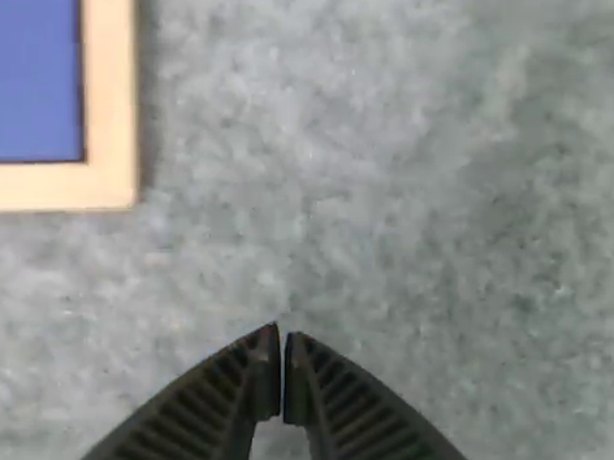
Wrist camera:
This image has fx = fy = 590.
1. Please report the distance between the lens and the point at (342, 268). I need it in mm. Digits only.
151
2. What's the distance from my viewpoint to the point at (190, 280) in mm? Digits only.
146
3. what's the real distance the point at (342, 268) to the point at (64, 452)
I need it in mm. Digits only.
81
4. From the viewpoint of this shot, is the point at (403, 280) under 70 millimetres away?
nope
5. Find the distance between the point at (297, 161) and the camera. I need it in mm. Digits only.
151
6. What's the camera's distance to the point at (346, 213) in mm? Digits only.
152
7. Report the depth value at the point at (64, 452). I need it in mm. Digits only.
140
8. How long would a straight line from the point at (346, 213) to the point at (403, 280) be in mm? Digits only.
23
